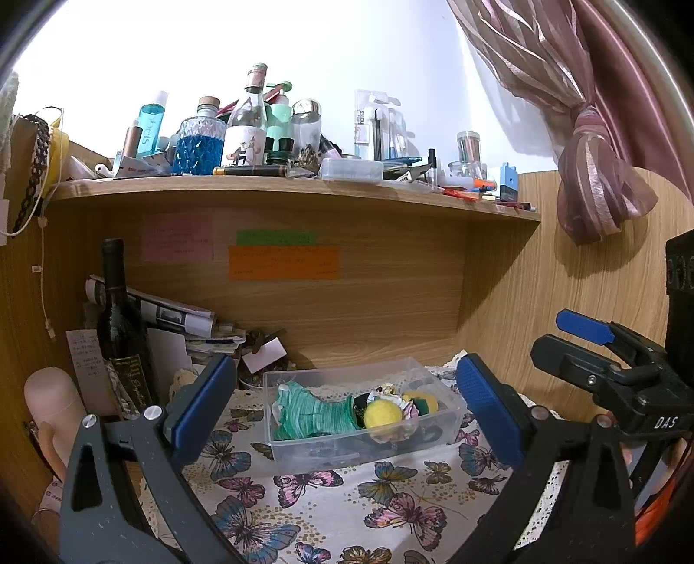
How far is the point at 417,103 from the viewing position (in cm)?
52.3

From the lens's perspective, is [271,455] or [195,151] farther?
[271,455]

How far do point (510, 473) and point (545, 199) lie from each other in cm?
45.4

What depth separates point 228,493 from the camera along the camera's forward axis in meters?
0.204

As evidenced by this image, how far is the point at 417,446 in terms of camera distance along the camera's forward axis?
0.979 feet

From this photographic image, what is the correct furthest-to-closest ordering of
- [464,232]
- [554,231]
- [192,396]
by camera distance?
1. [464,232]
2. [554,231]
3. [192,396]

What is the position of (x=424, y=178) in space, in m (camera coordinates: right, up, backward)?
(0.102, 0.132, -0.320)

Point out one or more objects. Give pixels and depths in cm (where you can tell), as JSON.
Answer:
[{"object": "clear plastic box", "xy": [303, 451]}, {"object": "dark wine bottle", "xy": [119, 330]}, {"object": "pink cylinder", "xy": [54, 412]}, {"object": "yellow ball", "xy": [382, 413], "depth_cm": 30.6}, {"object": "shelf", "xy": [303, 191], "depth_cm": 25.9}, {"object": "curtain", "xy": [594, 182]}]

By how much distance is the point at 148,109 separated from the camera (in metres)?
0.250

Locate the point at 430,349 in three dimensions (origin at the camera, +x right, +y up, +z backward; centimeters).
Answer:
(20.7, -17.0, -62.6)

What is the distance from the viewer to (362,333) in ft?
1.829

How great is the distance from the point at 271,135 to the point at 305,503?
500mm

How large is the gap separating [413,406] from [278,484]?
20.7 centimetres

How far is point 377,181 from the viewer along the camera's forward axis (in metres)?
0.268

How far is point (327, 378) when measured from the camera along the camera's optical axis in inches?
16.67

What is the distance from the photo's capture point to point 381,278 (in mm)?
550

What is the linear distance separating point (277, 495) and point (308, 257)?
395 mm

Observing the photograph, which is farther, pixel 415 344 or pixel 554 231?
pixel 415 344
